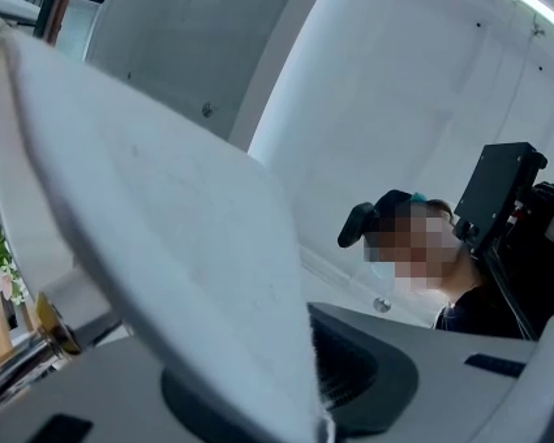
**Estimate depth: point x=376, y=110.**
Estimated at 6.1 feet.

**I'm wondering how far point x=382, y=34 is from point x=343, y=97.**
They're about 3.1 feet apart.

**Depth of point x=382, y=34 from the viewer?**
It's about 5.0 feet away.

